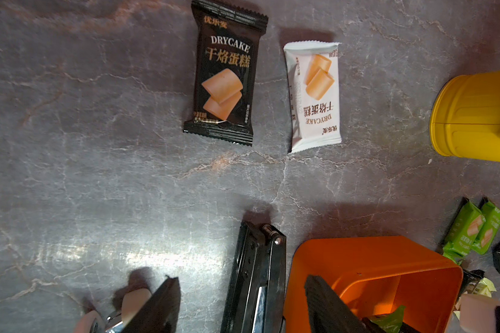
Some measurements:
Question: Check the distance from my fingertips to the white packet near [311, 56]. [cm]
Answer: Approximately 16.2cm.

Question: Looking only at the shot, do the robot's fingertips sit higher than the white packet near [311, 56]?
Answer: No.

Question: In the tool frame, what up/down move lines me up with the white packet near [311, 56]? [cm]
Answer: Shift 9.1cm up.

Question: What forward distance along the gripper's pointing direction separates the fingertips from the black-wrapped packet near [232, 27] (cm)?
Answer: It's 10.2cm.

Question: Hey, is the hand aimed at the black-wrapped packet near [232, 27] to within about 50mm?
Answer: No

